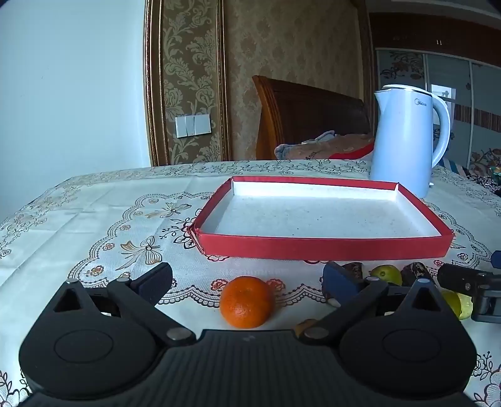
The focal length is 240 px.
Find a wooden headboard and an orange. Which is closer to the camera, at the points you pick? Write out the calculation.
Wooden headboard: at (296, 113), depth ≈ 138.5 cm
Orange: at (247, 300), depth ≈ 16.2 cm
Comparison: 16.2 < 138.5
Closer to the camera: orange
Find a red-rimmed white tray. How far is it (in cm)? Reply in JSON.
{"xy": [282, 218], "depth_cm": 34.3}
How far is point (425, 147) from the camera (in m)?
0.38
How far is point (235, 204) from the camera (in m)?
0.39
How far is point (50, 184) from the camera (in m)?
0.71
